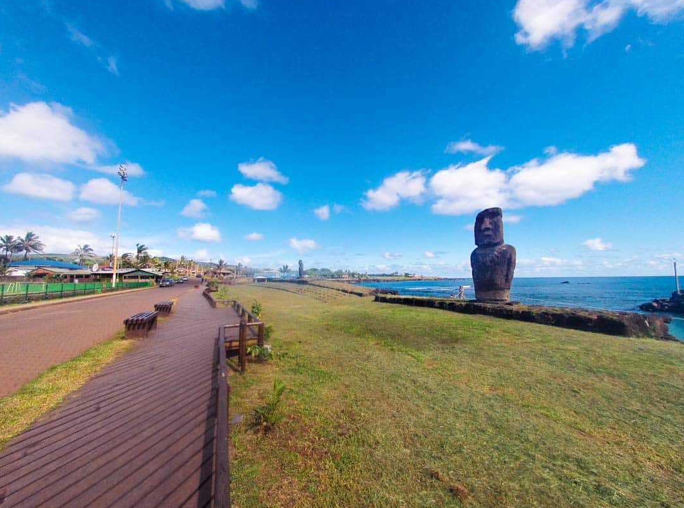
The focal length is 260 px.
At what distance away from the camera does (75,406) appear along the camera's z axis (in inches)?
164

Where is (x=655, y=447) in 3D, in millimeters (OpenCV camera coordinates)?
(4559, 2839, 3751)

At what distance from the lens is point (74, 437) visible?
3373mm

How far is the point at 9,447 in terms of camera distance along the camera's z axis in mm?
3238

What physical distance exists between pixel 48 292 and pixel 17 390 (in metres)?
19.5

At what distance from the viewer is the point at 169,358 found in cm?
640

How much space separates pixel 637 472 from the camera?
330 cm

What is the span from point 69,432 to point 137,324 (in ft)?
19.4

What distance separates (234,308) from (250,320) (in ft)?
20.8

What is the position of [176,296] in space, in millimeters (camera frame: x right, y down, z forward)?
(-14503, 3821, 22561)

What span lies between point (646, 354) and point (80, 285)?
34695 millimetres

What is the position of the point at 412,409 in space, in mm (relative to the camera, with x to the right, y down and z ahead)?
(1301, 2900, 4760)

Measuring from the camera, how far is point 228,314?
1262cm

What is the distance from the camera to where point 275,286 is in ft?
181

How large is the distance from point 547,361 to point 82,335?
48.4 feet

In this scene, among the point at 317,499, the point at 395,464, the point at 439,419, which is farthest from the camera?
the point at 439,419

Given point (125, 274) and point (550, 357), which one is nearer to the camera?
point (550, 357)

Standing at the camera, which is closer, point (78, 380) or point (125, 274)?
point (78, 380)

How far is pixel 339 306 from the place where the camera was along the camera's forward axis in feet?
70.1

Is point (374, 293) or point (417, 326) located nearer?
point (417, 326)

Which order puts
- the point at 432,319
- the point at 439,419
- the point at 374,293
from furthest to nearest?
the point at 374,293 > the point at 432,319 > the point at 439,419

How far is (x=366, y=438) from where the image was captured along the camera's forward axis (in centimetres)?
390

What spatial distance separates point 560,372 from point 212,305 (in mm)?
15585
